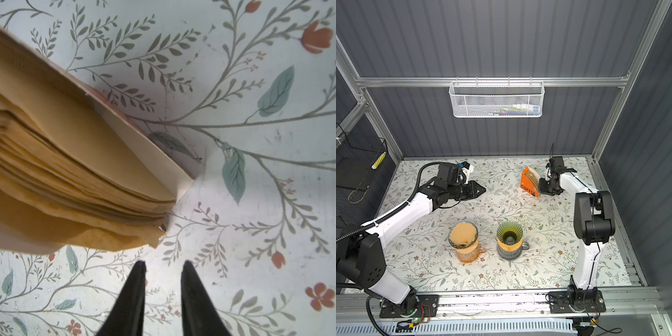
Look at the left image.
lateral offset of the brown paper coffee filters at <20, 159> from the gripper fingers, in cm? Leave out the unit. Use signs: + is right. -5.3
